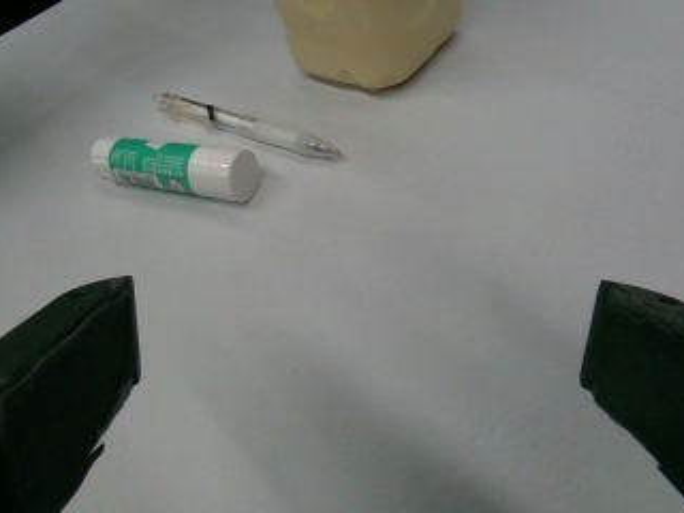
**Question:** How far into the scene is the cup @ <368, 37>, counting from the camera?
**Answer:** 229 mm

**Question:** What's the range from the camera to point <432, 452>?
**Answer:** 148 mm

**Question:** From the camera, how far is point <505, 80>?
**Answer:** 243 mm

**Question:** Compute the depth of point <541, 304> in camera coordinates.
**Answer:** 169 mm

